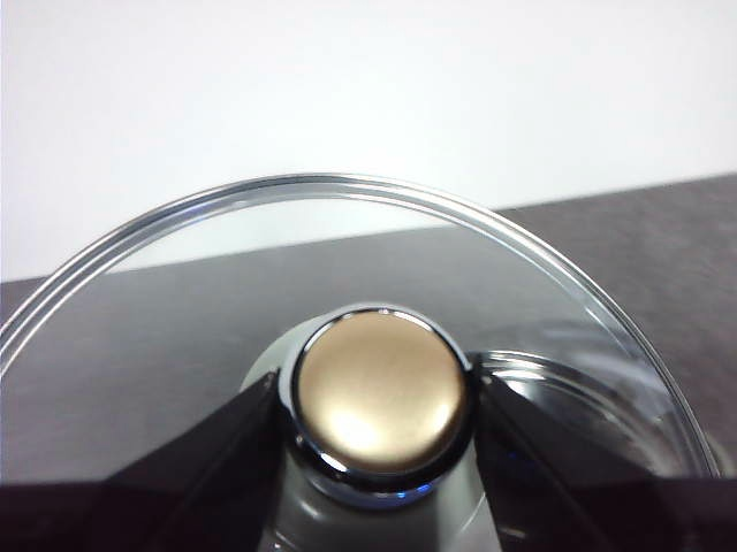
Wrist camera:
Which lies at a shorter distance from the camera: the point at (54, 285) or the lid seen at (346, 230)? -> The point at (54, 285)
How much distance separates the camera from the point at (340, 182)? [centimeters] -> 24.0 cm
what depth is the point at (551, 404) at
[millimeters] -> 357 mm
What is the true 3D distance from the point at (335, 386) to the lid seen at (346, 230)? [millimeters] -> 763 mm
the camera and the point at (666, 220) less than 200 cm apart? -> Yes
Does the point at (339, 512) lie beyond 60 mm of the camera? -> Yes
